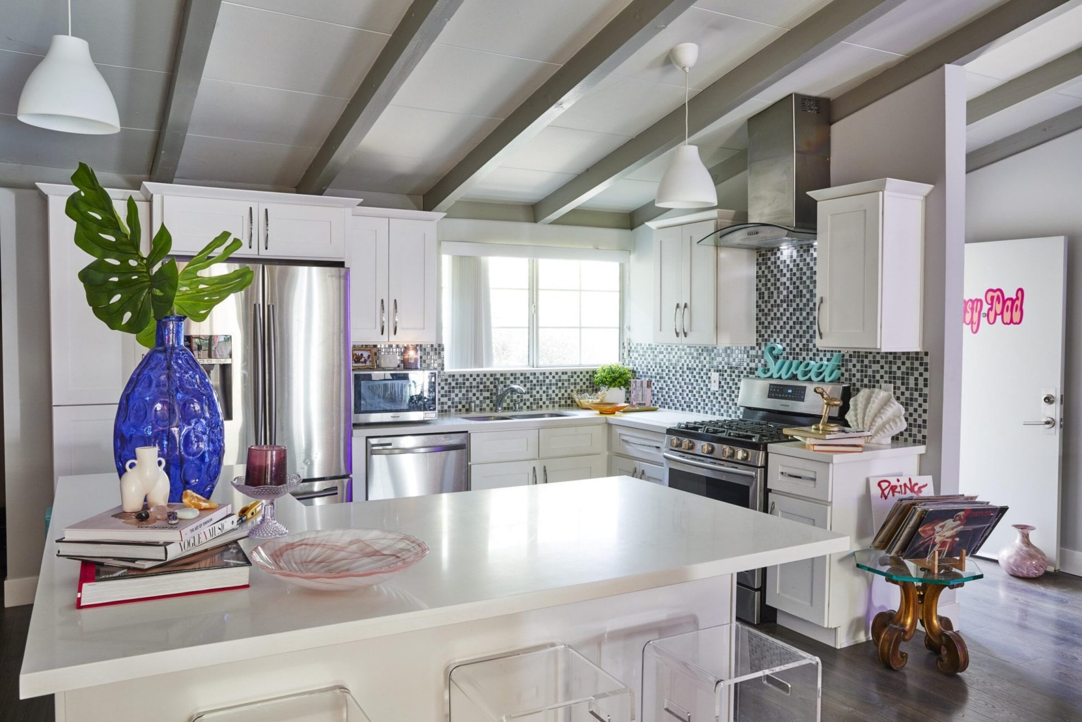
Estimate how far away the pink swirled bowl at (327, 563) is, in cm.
162.9
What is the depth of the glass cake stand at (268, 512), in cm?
196.5
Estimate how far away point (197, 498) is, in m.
1.68
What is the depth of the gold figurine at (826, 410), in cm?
395.5
